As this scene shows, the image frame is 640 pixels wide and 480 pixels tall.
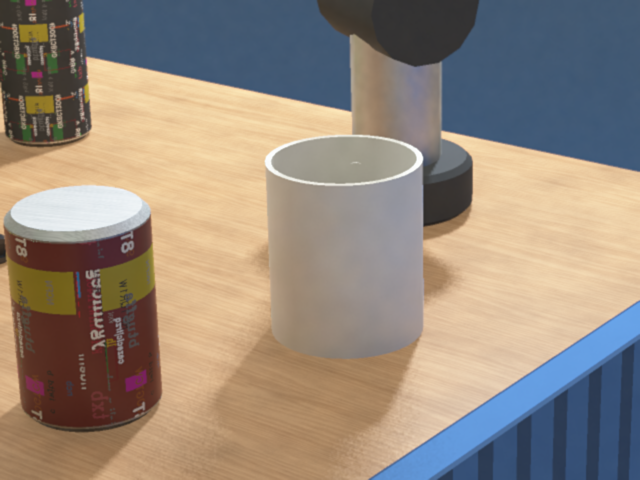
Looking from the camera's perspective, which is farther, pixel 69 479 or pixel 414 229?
pixel 414 229

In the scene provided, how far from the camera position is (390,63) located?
114.7 centimetres

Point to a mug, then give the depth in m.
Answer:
(345,245), 0.962 m

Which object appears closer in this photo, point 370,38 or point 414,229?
point 414,229

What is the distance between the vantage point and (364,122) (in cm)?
117.2

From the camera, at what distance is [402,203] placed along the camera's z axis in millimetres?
967

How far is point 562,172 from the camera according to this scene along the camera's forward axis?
49.79 inches

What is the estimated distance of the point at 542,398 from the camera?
27.40 inches

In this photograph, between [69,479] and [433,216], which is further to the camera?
[433,216]

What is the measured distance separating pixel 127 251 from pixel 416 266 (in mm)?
184

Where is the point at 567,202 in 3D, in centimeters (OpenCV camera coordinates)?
(16.7, -2.5, 120.8)

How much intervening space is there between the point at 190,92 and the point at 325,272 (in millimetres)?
533

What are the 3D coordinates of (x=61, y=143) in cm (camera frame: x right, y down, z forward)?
(-19.5, -7.3, 134.8)

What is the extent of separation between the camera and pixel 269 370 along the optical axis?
3.199ft

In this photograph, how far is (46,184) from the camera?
4.164ft

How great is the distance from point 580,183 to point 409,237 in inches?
11.68

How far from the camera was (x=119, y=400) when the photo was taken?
90.7 cm

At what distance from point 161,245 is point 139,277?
0.258 m
